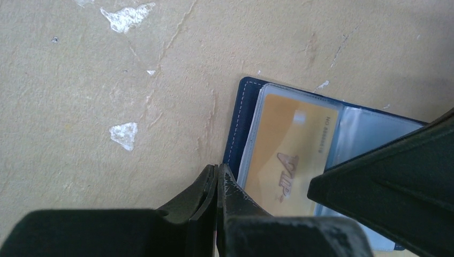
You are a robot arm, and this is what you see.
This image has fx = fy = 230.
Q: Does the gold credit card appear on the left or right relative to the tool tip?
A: right
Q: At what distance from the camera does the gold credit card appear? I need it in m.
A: 0.148 metres
